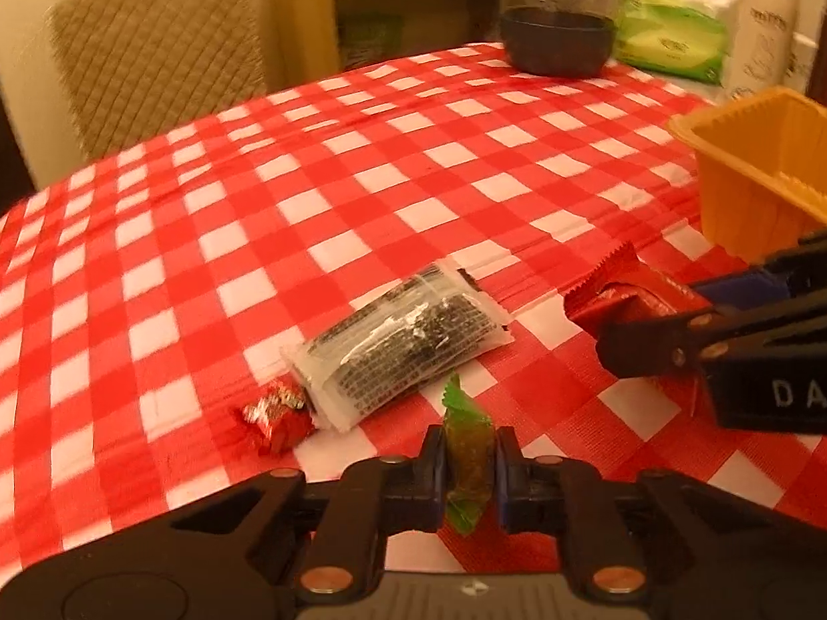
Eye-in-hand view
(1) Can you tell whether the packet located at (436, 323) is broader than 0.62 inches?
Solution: yes
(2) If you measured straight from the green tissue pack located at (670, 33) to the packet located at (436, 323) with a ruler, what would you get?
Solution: It comes to 19.8 inches.
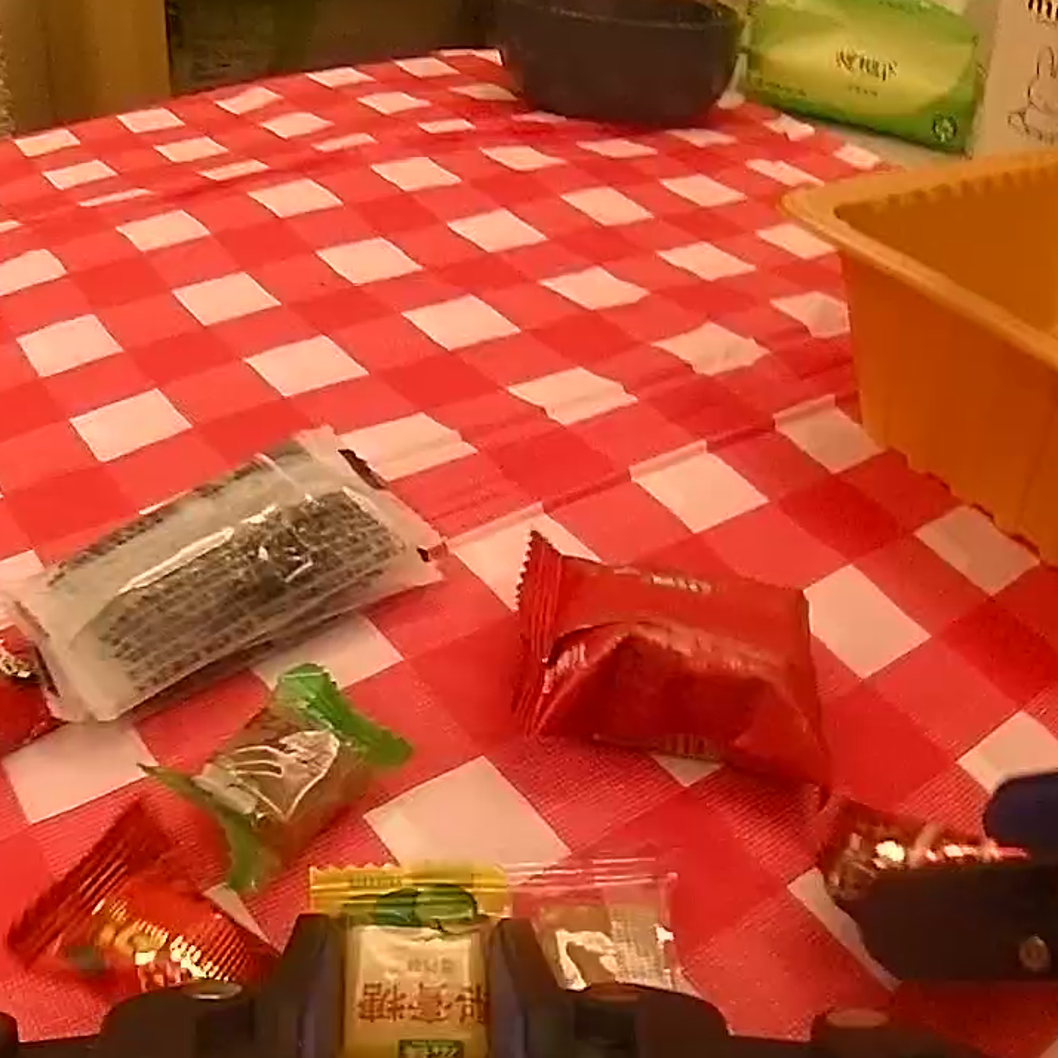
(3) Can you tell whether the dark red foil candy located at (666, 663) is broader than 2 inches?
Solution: no
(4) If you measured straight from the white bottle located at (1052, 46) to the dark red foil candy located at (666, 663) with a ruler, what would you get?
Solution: It comes to 17.6 inches.
